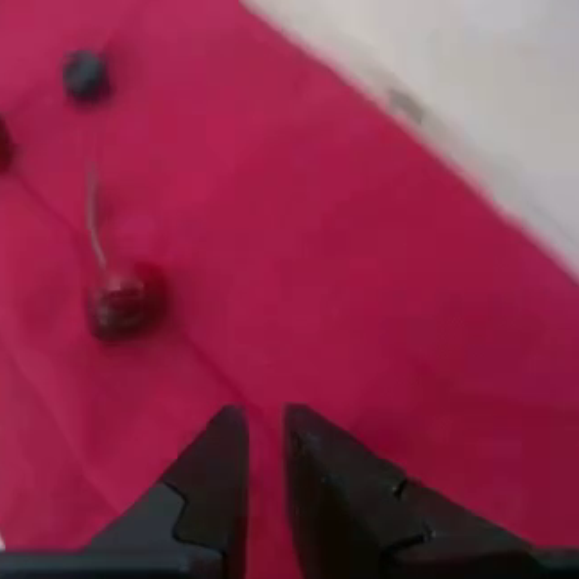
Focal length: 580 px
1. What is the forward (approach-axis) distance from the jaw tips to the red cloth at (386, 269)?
3.3 cm
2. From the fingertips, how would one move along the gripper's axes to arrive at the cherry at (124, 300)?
left 3.1 cm, up 1.2 cm and forward 3.8 cm
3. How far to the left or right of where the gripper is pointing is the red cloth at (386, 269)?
right 3.0 cm
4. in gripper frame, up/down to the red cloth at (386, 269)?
up 2.1 cm
